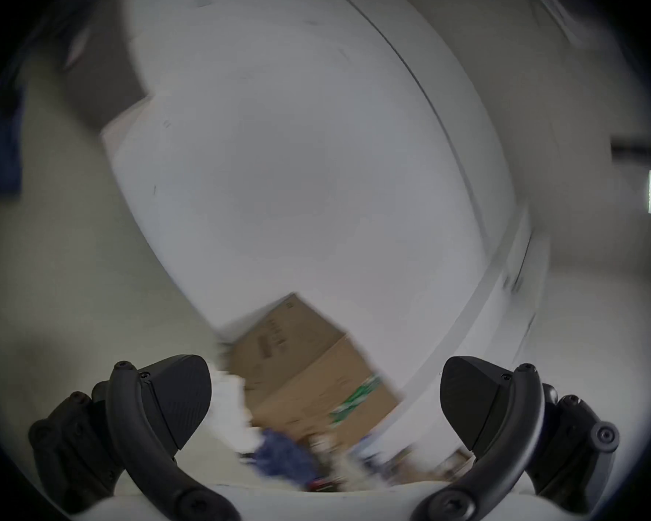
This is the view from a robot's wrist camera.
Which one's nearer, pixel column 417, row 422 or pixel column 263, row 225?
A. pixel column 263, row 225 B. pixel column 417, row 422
A
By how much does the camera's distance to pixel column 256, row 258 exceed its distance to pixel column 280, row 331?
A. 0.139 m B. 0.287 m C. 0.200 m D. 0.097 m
C
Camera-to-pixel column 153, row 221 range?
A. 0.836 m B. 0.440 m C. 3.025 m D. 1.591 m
A
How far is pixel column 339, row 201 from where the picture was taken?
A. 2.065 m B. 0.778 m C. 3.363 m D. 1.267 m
D
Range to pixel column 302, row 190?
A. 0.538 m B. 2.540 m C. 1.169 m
C
